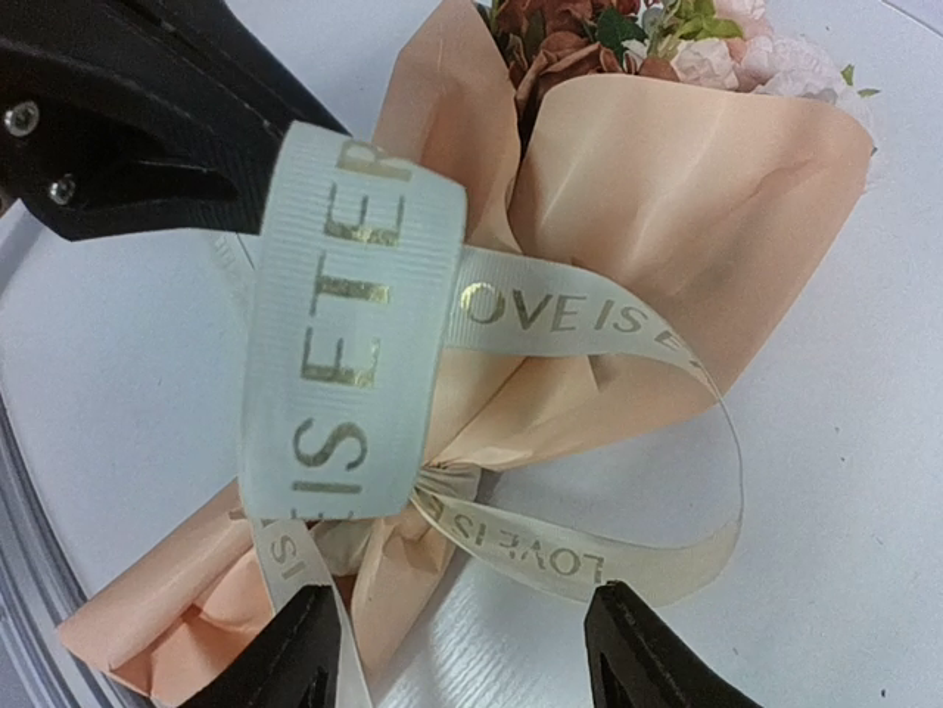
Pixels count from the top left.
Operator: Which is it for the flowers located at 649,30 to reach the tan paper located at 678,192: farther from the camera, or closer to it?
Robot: Closer
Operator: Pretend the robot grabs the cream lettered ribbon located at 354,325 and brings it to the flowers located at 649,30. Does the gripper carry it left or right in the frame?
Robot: Right
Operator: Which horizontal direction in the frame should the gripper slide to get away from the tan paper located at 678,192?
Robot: Left
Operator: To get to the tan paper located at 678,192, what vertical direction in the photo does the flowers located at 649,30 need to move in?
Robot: Down
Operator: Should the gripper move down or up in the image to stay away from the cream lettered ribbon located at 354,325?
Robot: Down
